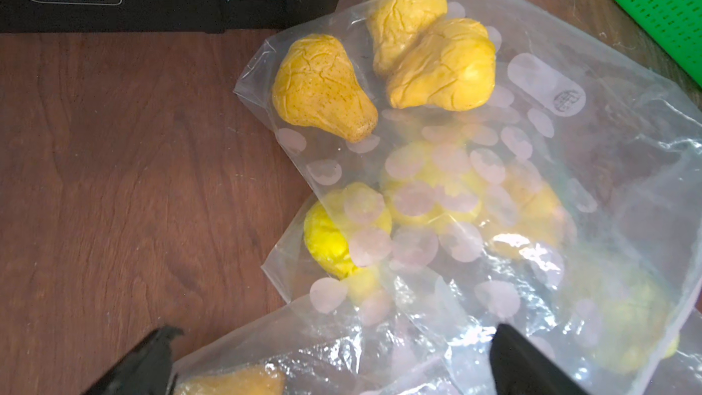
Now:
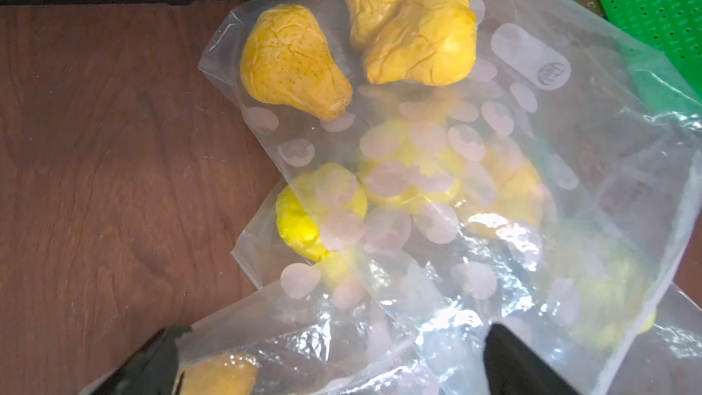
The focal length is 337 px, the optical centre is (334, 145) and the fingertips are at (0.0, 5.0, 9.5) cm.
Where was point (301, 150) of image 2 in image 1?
[329, 169]
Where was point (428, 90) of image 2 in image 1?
[449, 115]
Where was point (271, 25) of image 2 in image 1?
[304, 53]
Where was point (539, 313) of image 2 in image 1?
[563, 332]
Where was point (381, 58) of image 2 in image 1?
[404, 85]
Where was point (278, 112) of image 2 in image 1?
[306, 134]
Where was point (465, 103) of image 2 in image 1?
[485, 127]
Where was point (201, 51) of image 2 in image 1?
[237, 76]
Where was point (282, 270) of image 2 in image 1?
[312, 284]
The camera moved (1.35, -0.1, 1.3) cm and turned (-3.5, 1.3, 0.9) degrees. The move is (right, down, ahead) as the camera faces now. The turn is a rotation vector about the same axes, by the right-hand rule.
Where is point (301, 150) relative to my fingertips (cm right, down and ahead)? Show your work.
Match in image 1: (329, 169)
Lens distortion: small
Without the rotation = (329, 169) rotated by (3.5, -1.3, -0.9) degrees = (322, 149)
Shift in x = 322 − 301 = 21 px
Pixels from centre = 322 − 334 = -12 px
Depth = (focal length × move right − pixels from centre × move ahead) ÷ shift = (337 × 1.35 − (-12) × 1.3) ÷ 21 = (454.95 − (-15.6)) ÷ 21 = 470.55 ÷ 21 = 22.4 cm
Right of the camera = (x − centre x) × depth ÷ focal length = (301 − 334) × 22.4 ÷ 337 = -2.2 cm
Down from the camera = (y − centre y) × depth ÷ focal length = (150 − 145) × 22.4 ÷ 337 = 0.3 cm
From the fingertips = (right, down, depth) − fingertips = (-2.2, 0.3, 22.4) − (0.0, 5.0, 9.5) = (-2.2, -4.7, 12.9) cm
Between the fingers? no
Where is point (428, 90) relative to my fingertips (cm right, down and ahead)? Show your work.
Match in image 1: (449, 115)
Lens distortion: small
Without the rotation = (449, 115) rotated by (3.5, -1.3, -0.9) degrees = (441, 93)
Shift in x = 441 − 428 = 13 px
Pixels from centre = 441 − 334 = 107 px
Depth = (focal length × move right − pixels from centre × move ahead) ÷ shift = (337 × 1.35 − 107 × 1.3) ÷ 13 = (454.95 − 139.1) ÷ 13 = 315.85 ÷ 13 = 24.3 cm
Right of the camera ≈ 6.8 cm
Down from the camera ≈ -3.7 cm
From the fingertips = (right, down, depth) − fingertips = (6.8, -3.7, 24.3) − (0.0, 5.0, 9.5) = (6.8, -8.7, 14.8) cm
Between the fingers? no
